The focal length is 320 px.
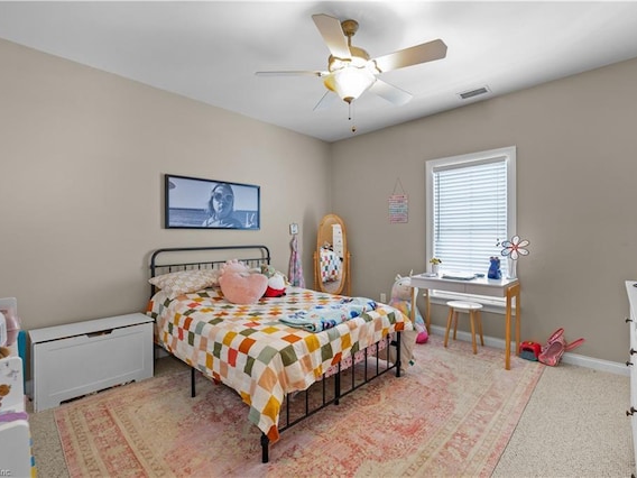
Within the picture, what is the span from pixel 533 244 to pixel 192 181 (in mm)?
3632

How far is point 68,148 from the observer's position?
2833 mm

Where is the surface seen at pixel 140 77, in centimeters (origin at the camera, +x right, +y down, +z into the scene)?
(-168, -152, 313)

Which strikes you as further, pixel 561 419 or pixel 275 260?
pixel 275 260

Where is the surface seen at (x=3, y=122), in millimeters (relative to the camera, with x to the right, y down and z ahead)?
(-2385, -882, 2555)

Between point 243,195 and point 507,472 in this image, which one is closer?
point 507,472

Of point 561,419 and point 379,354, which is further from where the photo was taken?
point 379,354

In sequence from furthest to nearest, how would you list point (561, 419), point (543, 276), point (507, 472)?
point (543, 276)
point (561, 419)
point (507, 472)

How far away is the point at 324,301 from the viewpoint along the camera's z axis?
3.06 m

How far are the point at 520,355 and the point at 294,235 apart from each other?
3023mm

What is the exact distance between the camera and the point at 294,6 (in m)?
2.09

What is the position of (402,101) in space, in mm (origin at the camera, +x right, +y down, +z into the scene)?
(694, -1137, 2654)

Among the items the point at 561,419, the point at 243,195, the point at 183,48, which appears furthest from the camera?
the point at 243,195

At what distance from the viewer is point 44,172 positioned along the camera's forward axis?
2722mm

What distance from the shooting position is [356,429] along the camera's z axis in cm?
210

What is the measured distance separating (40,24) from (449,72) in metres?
3.18

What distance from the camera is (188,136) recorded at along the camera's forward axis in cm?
357

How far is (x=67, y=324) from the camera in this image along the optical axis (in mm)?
2795

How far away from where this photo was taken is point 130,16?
223 centimetres

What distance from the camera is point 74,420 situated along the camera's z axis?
2.27 meters

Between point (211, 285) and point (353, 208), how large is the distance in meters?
2.47

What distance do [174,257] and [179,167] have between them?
37.6 inches

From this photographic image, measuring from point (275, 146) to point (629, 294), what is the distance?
12.7ft
